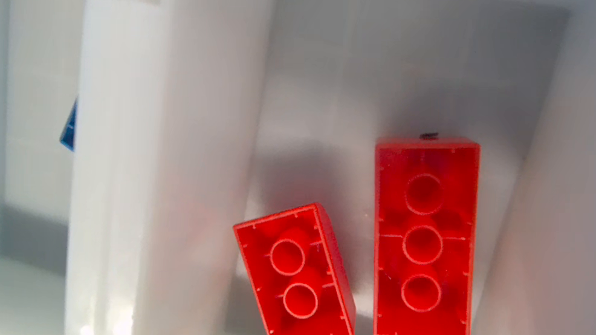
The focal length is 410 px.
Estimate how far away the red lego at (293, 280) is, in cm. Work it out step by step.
True size ≈ 3.3 cm
Endpoints: (255, 293), (342, 265)
Apparent size = √((342 - 255)² + (293 - 265)²) = 91 px
Depth = focal length × true size / apparent size = 410 × 3.3 / 91 = 14.9 cm
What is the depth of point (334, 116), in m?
0.157
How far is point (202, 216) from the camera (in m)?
0.129
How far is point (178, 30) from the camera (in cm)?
9.1
